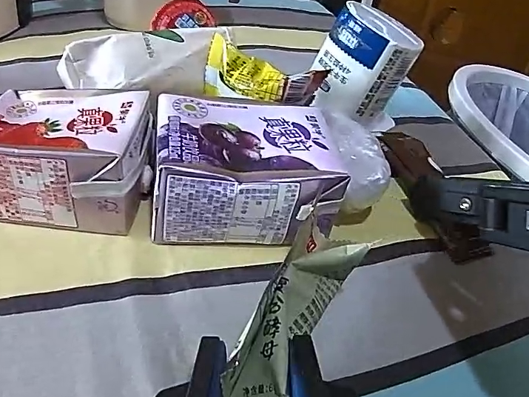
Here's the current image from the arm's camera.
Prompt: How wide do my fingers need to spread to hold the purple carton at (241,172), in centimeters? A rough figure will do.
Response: Around 7 cm, I'd say.

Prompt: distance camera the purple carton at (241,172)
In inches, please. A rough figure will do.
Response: Looks like 6 in.

